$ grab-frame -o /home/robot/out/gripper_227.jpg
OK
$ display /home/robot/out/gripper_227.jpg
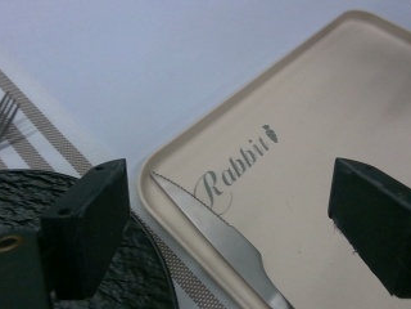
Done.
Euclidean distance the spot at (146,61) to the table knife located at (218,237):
0.198m
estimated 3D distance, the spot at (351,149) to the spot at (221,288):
0.166m
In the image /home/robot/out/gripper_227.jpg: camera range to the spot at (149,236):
0.167m
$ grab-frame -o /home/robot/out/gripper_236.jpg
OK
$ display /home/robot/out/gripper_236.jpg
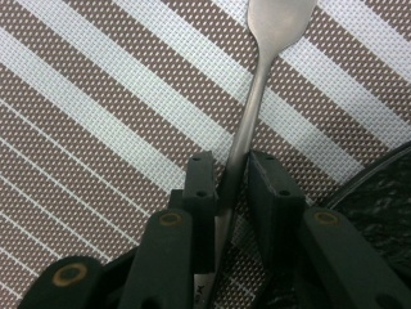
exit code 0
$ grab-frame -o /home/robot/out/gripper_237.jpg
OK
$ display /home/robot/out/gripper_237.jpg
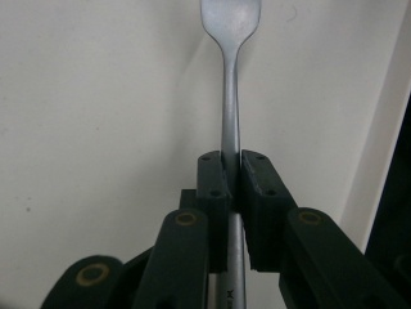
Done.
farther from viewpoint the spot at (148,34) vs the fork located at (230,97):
The spot at (148,34)
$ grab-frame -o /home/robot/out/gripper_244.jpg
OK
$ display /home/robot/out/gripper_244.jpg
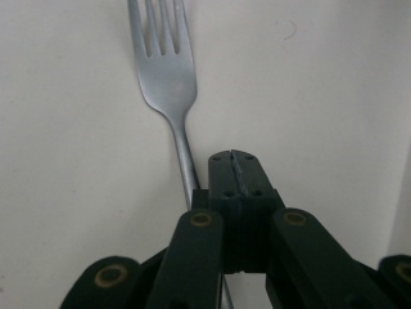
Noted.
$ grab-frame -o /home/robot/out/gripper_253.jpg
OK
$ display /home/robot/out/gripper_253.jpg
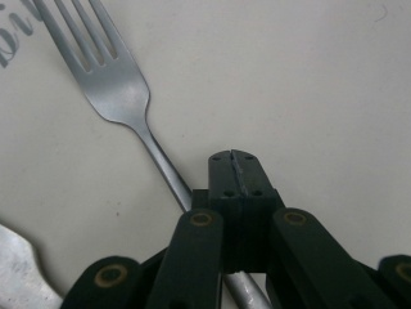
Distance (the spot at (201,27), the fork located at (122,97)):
0.048m
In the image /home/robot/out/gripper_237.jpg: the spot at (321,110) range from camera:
0.153m
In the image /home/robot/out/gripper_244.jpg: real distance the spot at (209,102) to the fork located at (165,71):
0.024m
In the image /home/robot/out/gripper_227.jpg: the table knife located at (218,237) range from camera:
0.191m
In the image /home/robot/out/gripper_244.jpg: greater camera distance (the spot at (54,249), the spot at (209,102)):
The spot at (209,102)
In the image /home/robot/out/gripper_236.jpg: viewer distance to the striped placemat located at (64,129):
0.113m
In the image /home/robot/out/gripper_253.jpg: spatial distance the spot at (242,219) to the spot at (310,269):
0.025m
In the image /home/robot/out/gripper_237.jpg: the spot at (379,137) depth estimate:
0.155m
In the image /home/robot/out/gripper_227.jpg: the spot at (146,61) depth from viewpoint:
0.293m
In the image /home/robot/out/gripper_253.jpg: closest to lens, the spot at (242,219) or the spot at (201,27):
The spot at (242,219)
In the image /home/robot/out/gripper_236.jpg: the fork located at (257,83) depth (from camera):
0.106m
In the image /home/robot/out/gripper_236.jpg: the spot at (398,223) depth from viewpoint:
0.096m
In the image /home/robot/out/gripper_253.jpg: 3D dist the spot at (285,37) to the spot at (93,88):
0.090m
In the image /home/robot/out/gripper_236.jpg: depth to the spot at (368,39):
0.106m
